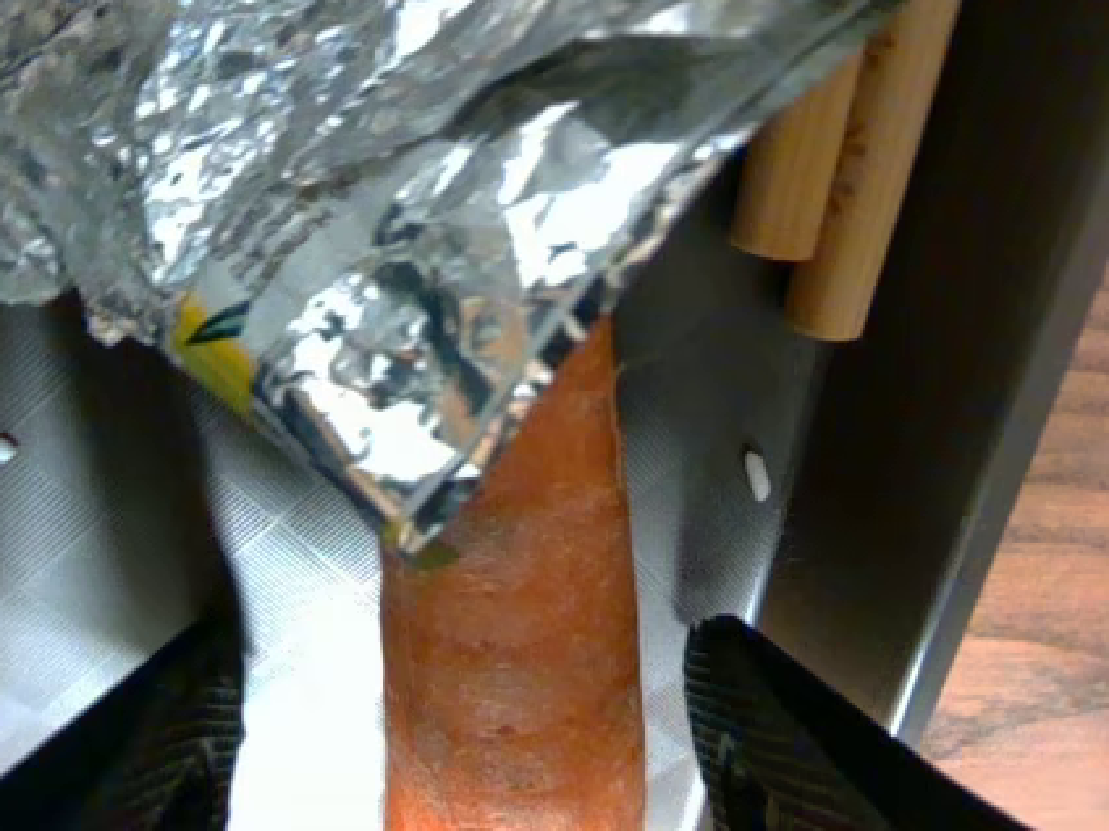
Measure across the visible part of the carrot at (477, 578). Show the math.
Physical size ≈ 2.2 cm
Edge pixels: (383, 580), (629, 576)
Size in the image = √((629 - 383)² + (580 - 576)²) = 246 px
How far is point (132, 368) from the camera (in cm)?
8.2
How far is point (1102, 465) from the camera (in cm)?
10.5
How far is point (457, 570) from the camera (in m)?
0.07
